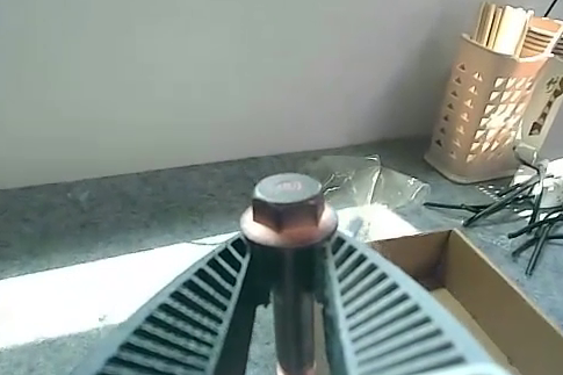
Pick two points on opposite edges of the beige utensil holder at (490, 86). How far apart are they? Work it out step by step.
Actual span ≈ 15.6 cm
Opposite edges: (465, 183), (500, 54)
Span in the image = √((500 - 465)² + (183 - 54)²) = 134 px
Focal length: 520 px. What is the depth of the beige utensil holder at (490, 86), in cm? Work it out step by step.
Depth = focal length · actual span / span in the image = 520 · 15.6 / 134 = 60.5 cm
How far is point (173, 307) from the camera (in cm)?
10.2
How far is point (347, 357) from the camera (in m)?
0.090
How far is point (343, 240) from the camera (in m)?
0.122
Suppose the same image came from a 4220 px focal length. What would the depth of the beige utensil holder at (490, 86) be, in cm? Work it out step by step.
Depth = focal length · actual span / span in the image = 4220 · 15.6 / 134 = 491.3 cm
